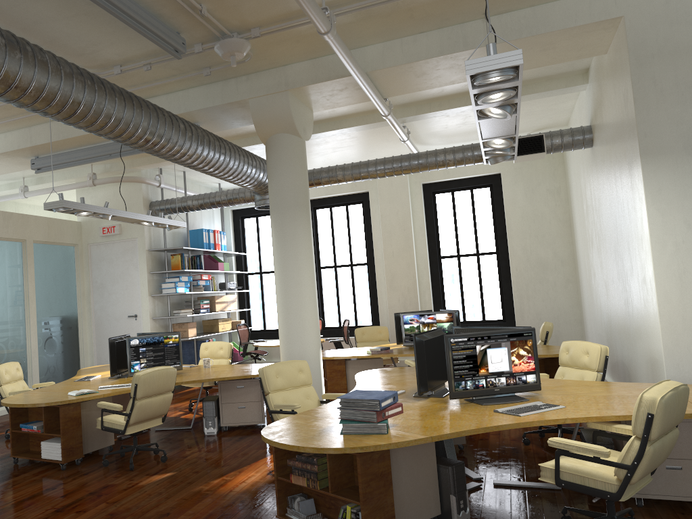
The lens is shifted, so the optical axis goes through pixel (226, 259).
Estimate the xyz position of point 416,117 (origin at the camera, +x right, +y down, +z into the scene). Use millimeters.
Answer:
(2929, -2189, 9223)

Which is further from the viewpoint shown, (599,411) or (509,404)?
(509,404)

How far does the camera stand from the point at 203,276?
41.1 ft

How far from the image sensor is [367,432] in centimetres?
395

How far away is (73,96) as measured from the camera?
197 inches

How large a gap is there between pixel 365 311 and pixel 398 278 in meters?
7.28

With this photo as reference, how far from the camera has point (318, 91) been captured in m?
7.30

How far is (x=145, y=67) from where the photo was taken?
22.4 ft

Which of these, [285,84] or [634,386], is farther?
[285,84]

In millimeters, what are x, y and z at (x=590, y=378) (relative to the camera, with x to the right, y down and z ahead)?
(3561, 1167, 5862)

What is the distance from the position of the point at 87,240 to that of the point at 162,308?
2.11 m

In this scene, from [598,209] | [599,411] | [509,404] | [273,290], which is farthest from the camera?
[273,290]

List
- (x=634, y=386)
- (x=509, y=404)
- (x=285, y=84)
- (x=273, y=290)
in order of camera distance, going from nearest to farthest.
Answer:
(x=509, y=404)
(x=634, y=386)
(x=285, y=84)
(x=273, y=290)

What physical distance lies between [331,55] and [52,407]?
5100mm

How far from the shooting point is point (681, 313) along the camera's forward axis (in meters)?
5.47

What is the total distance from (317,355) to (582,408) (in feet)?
11.1

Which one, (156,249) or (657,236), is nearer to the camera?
(657,236)

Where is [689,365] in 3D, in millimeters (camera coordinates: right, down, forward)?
(4200, 965, 5432)

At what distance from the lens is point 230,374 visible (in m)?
7.58

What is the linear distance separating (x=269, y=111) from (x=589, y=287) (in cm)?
662

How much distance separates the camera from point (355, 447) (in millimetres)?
3644

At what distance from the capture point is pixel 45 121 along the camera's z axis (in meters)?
8.68

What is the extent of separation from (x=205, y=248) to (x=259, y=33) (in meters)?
7.21
